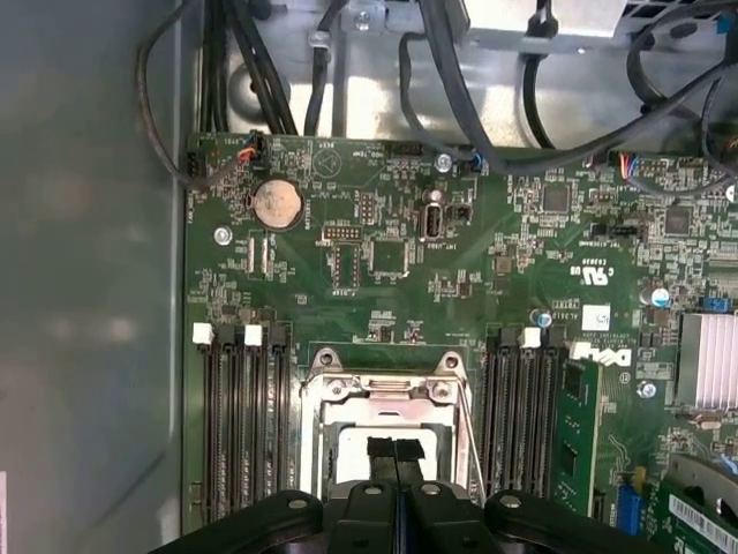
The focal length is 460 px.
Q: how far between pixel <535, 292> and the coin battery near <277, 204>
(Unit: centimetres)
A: 12.2 cm
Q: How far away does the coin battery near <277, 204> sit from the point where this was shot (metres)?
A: 0.194 m
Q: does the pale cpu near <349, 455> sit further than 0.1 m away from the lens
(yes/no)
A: yes
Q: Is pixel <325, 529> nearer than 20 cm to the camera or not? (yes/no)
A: yes
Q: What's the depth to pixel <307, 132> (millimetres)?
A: 211 mm
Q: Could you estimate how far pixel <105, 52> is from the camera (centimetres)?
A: 13.5 cm
